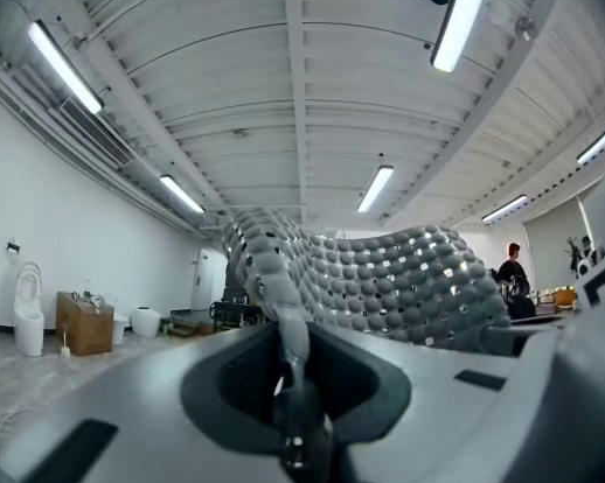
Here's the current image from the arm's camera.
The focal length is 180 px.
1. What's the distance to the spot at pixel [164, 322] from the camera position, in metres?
3.01
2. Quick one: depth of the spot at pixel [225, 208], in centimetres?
336
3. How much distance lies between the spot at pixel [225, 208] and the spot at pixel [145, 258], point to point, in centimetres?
191
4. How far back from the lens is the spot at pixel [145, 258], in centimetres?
270
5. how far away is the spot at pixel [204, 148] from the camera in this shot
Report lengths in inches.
79
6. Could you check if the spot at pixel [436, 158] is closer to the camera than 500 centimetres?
yes
